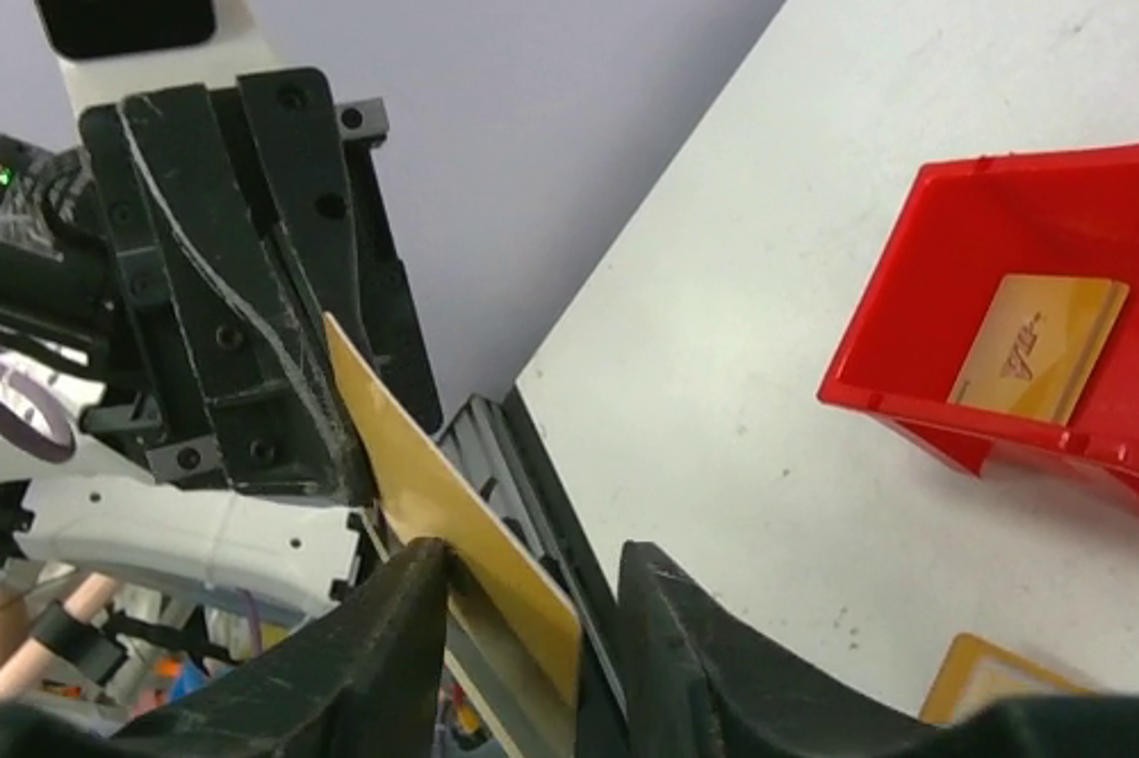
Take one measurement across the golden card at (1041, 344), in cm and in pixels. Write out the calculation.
Actual span ≈ 5.6 cm
Edge pixels: (984, 318), (1092, 368)
Span in the image = √((1092 − 984)² + (368 − 318)²) = 119 px
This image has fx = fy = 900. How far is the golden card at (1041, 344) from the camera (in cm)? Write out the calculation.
Distance = focal length × actual span / span in the image = 900 × 5.6 / 119 = 42.4 cm
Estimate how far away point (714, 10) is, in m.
0.75
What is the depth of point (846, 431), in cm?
48.3
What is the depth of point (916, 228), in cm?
39.7
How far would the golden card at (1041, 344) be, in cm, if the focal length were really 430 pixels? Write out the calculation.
Distance = focal length × actual span / span in the image = 430 × 5.6 / 119 = 20.2 cm
